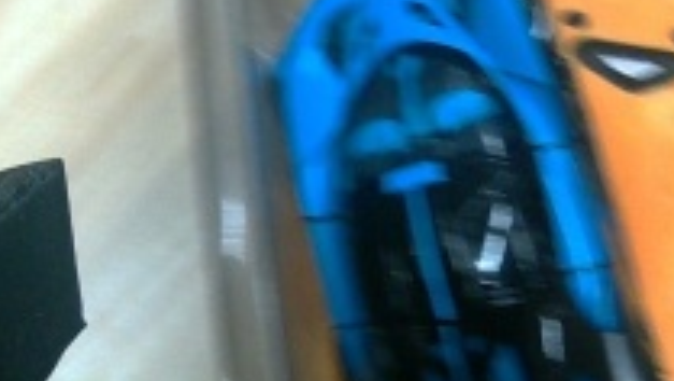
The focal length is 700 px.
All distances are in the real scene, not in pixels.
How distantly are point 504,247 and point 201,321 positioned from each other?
0.146m

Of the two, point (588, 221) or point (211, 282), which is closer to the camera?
point (588, 221)

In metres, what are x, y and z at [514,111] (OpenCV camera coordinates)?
(0.035, -0.016, 0.139)

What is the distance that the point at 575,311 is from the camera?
127 mm

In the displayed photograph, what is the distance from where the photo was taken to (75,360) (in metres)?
0.248

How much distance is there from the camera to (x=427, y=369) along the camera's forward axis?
134 mm

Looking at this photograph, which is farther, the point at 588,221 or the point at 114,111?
the point at 114,111

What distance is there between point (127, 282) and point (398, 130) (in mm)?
148

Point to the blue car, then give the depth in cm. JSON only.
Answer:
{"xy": [469, 266], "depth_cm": 13.3}

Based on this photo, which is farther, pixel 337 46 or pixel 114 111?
pixel 114 111

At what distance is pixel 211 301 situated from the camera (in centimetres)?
25.1

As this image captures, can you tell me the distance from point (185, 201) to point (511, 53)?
15.3cm

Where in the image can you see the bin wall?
(211, 185)

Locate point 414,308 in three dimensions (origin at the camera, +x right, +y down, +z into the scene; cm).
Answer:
(1.5, 2.3, 13.6)

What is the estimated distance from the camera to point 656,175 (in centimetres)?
15.9

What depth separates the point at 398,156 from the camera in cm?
14.3

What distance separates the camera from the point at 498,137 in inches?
5.42

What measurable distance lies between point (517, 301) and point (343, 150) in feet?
0.157

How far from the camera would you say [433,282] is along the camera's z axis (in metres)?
0.135
